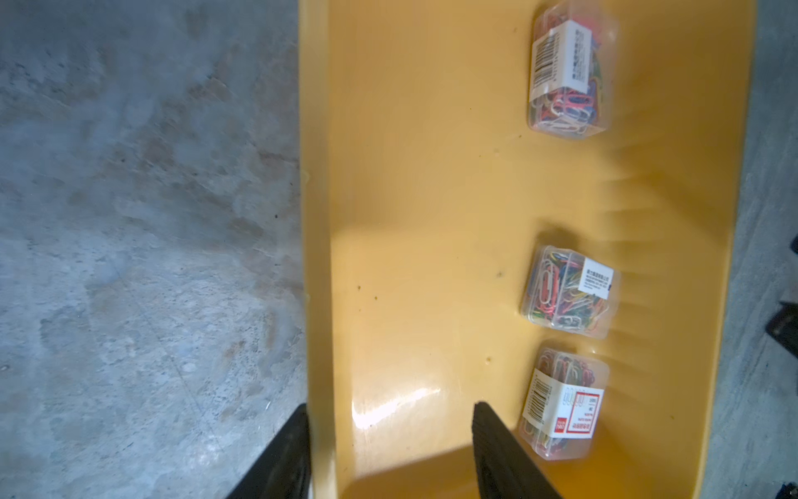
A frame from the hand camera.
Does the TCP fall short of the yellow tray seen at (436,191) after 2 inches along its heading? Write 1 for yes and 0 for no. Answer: 1
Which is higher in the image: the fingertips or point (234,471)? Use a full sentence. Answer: The fingertips are higher in the image.
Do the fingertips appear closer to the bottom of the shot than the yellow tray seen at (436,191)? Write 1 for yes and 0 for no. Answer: 1.
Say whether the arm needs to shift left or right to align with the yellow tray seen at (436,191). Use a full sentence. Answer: Relative to my fingers, the yellow tray seen at (436,191) is on my right.
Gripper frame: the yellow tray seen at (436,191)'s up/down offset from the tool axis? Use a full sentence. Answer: Viewed through the wrist-mounted camera, the yellow tray seen at (436,191) is displaced vertically from the gripper's boresight by 1.7 inches up.
